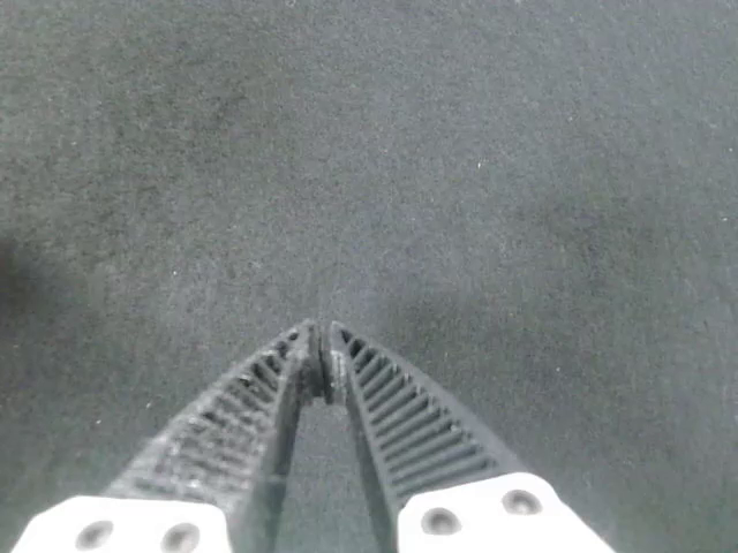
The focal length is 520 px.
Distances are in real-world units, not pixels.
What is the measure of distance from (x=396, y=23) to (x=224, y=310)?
0.448 ft

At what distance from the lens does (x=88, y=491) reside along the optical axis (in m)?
0.154

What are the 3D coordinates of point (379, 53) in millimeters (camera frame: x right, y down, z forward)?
(7, -87, 211)

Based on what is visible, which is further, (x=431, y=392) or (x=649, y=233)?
(x=649, y=233)

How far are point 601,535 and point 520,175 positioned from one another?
0.126 meters

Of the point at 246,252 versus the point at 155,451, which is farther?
the point at 246,252

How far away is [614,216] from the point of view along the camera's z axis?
0.655ft

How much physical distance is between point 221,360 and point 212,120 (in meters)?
0.089

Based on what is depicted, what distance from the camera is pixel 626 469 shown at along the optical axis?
17.2 centimetres

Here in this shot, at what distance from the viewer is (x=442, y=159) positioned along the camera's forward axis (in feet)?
0.654

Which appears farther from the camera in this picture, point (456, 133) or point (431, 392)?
point (456, 133)

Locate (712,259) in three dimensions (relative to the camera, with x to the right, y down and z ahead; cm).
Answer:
(13.2, -0.4, 19.9)

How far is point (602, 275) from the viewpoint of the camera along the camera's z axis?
19.2 centimetres

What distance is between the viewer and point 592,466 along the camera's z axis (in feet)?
0.562

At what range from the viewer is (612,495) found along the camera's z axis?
16.9 centimetres

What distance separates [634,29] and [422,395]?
0.692 feet

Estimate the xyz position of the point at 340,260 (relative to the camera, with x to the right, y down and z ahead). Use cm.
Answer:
(-0.8, -0.3, 18.3)

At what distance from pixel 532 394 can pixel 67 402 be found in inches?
5.82

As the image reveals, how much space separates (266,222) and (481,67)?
4.31 inches

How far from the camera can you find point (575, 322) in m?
0.185

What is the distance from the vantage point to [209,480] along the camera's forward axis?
8.5 centimetres
